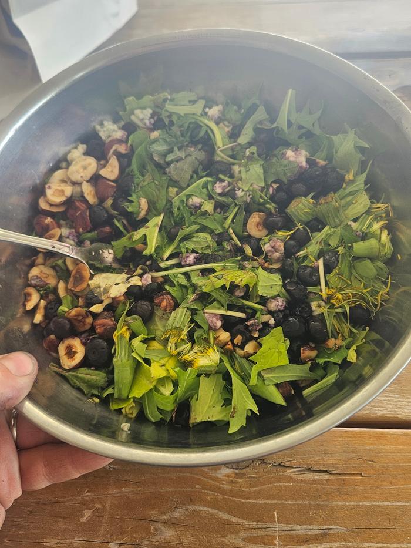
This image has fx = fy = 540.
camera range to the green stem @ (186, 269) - 293 millimetres
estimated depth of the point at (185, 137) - 330 millimetres
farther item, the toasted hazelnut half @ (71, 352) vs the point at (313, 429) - the toasted hazelnut half @ (71, 352)
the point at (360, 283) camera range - 282 millimetres
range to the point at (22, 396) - 250 millimetres
